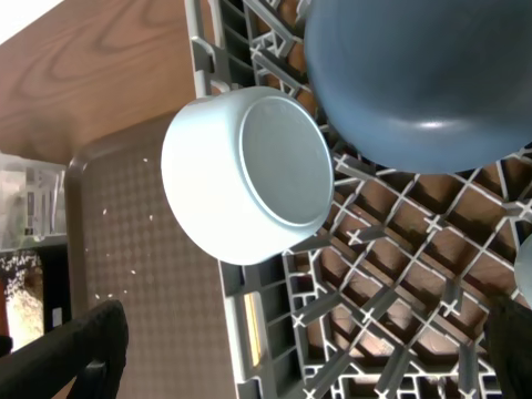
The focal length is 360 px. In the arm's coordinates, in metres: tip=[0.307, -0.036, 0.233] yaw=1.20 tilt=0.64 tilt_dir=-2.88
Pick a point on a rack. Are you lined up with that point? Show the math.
Rack: at (403, 276)
Going straight down, the gripper lands at: (419, 257)
Gap right in the picture ≈ -0.013 m
Gap up in the picture ≈ -0.018 m
Picture right, in the arm's axes = (cos(yaw), sin(yaw)) = (cos(1.20), sin(1.20)) = (0.362, 0.932)
Picture up, in the arm's axes = (-sin(yaw), cos(yaw)) = (-0.932, 0.362)
Move = gap right * picture right + gap up * picture up = -0.013 * (0.362, 0.932) + (-0.018) * (-0.932, 0.362) = (0.012, -0.019) m
New position = tip + move = (0.307, -0.036) + (0.012, -0.019) = (0.319, -0.055) m
Length of the move = sqrt(0.012^2 + (-0.019)^2) = 0.022 m
Lined up (within 0.02 m)? 0.022 >= 0.02, so no
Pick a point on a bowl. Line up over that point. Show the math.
Bowl: at (254, 176)
Going straight down, the gripper lands at: (419, 257)
Gap right in the picture ≈ -0.063 m
Gap up in the picture ≈ 0.052 m
Picture right, in the arm's axes = (cos(yaw), sin(yaw)) = (cos(1.20), sin(1.20)) = (0.362, 0.932)
Picture up, in the arm's axes = (-sin(yaw), cos(yaw)) = (-0.932, 0.362)
Move = gap right * picture right + gap up * picture up = -0.063 * (0.362, 0.932) + 0.052 * (-0.932, 0.362) = (-0.071, -0.040) m
New position = tip + move = (0.307, -0.036) + (-0.071, -0.040) = (0.236, -0.076) m
Length of the move = sqrt((-0.071)^2 + (-0.040)^2) = 0.081 m
Lined up before the move (within 0.02 m)? 0.081 >= 0.02, so no
